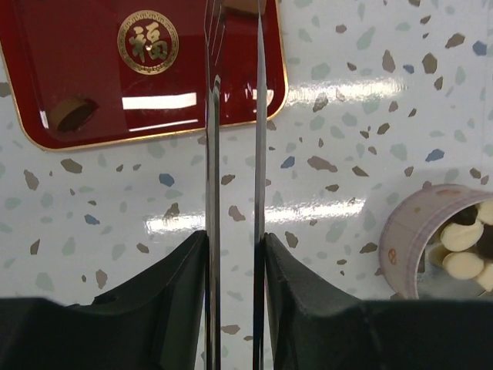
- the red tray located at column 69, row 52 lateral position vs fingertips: Left: 156 millimeters.
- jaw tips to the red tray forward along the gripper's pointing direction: 193 millimeters.
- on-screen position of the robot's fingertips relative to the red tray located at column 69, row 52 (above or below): Below.
